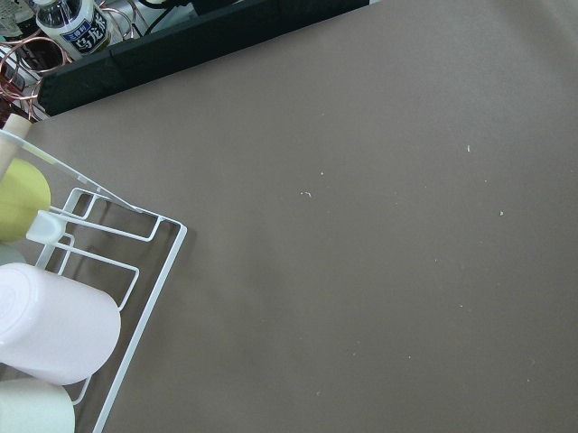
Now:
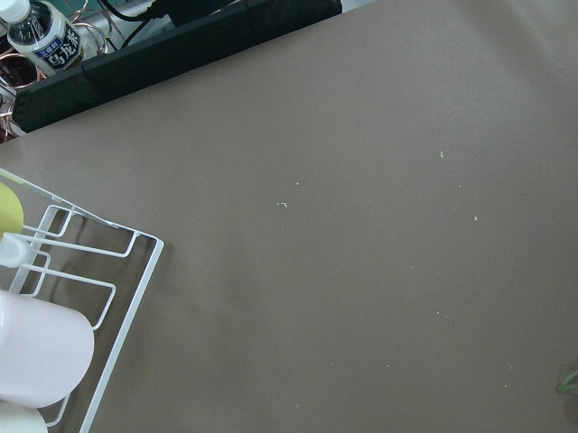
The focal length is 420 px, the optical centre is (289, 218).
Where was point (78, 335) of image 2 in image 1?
[104, 314]
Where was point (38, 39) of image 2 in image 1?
[67, 22]
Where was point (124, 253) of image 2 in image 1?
[148, 238]
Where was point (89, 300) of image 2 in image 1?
[112, 283]
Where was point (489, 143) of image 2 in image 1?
[517, 138]
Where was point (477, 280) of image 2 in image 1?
[501, 275]
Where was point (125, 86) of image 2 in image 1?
[151, 71]
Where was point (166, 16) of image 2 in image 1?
[189, 4]
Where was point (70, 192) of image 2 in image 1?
[94, 176]
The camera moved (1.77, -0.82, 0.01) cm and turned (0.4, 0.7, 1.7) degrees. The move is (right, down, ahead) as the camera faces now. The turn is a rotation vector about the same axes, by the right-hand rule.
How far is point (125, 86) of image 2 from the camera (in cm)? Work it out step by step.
Same point in image 1: (151, 71)
Lens distortion: small
Corrected for the turn = (151, 71) rotated by (-0.4, -0.7, -1.7) degrees = (141, 78)
Disparity in x = 141 - 125 = 16 px
Pixels from centre = 141 - 289 = -148 px
Depth = (focal length * move right - pixels from centre * move ahead) / disparity = (420 * 1.77 - (-148) * 0.01) / 16 = (743.4 - (-1.48)) / 16 = 744.88 / 16 = 46.6 cm
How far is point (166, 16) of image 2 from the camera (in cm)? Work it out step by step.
Same point in image 1: (189, 4)
Lens distortion: small
Corrected for the turn = (189, 4) rotated by (-0.4, -0.7, -1.7) degrees = (178, 10)
Disparity in x = 178 - 166 = 12 px
Pixels from centre = 178 - 289 = -111 px
Depth = (focal length * move right - pixels from centre * move ahead) / disparity = (420 * 1.77 - (-111) * 0.01) / 12 = (743.4 - (-1.11)) / 12 = 744.51 / 12 = 62.0 cm
